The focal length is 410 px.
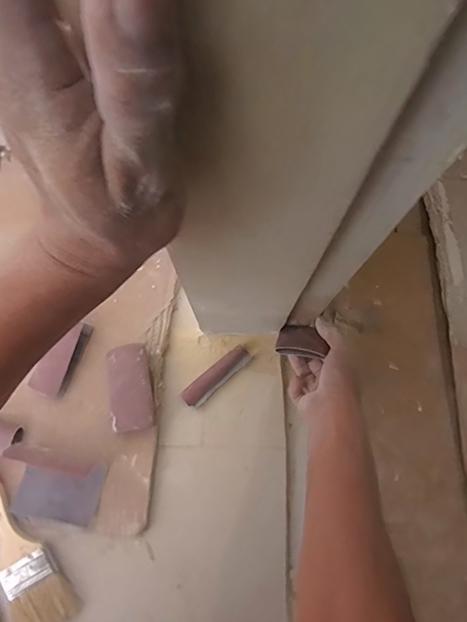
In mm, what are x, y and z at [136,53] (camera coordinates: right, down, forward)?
(-23, -61, 96)

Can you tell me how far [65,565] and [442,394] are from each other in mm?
500

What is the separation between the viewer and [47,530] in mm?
480

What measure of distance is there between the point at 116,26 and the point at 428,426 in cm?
54.0

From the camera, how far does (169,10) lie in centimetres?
9.2

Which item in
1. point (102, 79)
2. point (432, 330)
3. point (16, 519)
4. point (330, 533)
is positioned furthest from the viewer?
point (432, 330)

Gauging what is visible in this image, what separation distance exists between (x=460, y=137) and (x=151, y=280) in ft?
1.44

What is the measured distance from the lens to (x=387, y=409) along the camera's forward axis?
0.52 m

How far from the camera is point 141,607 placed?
0.47m

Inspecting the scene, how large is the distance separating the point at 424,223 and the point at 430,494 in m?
0.35

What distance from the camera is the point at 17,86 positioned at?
4.25 inches

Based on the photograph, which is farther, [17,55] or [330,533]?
[330,533]

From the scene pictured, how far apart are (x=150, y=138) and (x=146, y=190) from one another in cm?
2.1

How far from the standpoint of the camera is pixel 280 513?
19.03 inches

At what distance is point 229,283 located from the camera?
324 millimetres

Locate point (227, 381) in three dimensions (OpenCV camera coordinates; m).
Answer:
(-0.007, 0.091, 0.524)

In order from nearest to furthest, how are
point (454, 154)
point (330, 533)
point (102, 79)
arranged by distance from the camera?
point (102, 79) → point (454, 154) → point (330, 533)

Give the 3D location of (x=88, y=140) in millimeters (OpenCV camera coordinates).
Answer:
(-42, -50, 119)

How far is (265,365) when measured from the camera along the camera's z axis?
52.6cm

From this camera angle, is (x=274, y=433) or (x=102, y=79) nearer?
(x=102, y=79)

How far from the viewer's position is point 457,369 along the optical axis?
1.685ft

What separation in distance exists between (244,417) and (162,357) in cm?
13.0

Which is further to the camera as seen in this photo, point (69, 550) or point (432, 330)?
point (432, 330)
